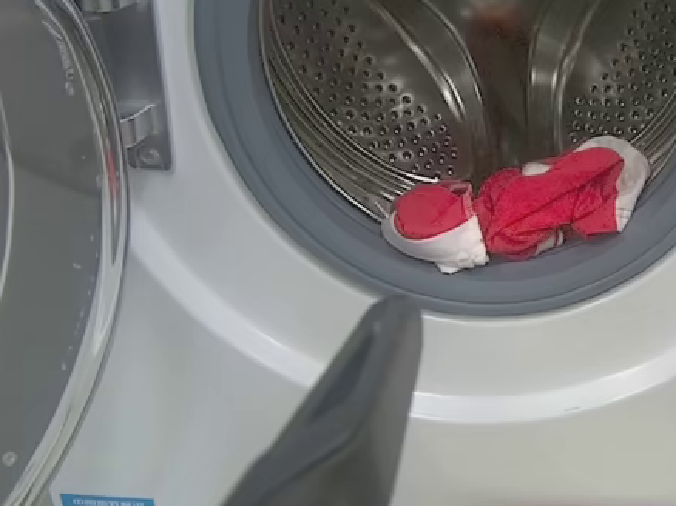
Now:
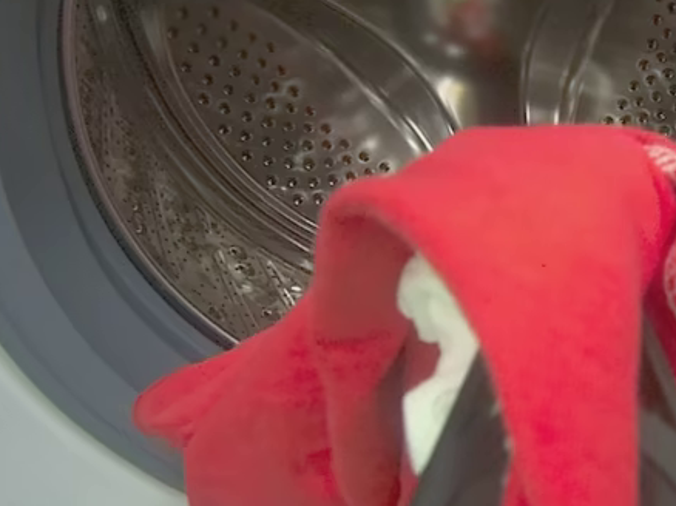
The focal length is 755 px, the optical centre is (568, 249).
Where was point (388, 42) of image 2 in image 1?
[437, 13]
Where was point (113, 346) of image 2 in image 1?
[281, 157]
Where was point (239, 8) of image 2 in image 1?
out of view
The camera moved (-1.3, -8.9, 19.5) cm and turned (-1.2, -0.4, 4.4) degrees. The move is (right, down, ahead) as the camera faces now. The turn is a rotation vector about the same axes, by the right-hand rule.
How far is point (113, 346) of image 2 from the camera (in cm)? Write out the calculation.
In image 1: (281, 157)
Lens distortion: small
With the camera's turn undone = (281, 157) rotated by (1.2, 0.4, -4.4) degrees = (280, 163)
Disparity in y = 163 - 346 = -183 px
Pixels from centre = 163 - 249 = -86 px
Depth = (focal length * move down - pixels from centre * move ahead) / disparity = (755 * (-8.9) - (-86) * 19.5) / (-183) = (-6719.5 - (-1677)) / (-183) = -5042.5 / (-183) = 27.6 cm
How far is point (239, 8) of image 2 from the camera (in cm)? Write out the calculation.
In image 1: out of view, so can't triangulate
Estimated depth: about 54.8 cm
